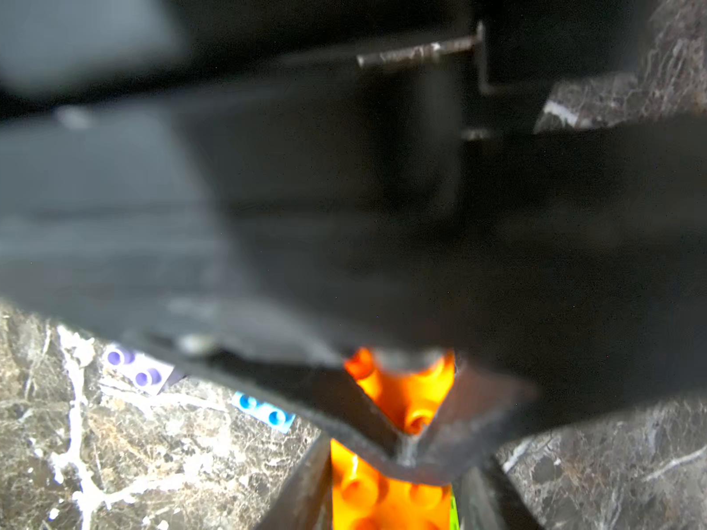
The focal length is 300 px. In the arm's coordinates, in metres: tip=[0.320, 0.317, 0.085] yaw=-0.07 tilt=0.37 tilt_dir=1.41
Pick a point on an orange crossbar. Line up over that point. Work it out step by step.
Orange crossbar: at (386, 501)
Spot straight below the gripper: (395, 442)
Offset right in the image ≈ -0.003 m
Offset up in the image ≈ -0.004 m
Image right, in the arm's axes = (cos(yaw), sin(yaw)) = (cos(-0.07), sin(-0.07)) = (0.998, -0.070)
Image up, in the arm's axes = (-sin(yaw), cos(yaw)) = (0.070, 0.998)
Move = offset right × image right + offset up × image up = -0.003 × (0.998, -0.070) + (-0.004) × (0.070, 0.998) = (-0.003, -0.004) m
Target = tip + move = (0.320, 0.317) + (-0.003, -0.004) = (0.317, 0.313) m
Length of the move = √((-0.003)² + (-0.004)²) = 0.005 m
Lined up before the move (within 0.02 m)? 0.005 < 0.02, so yes
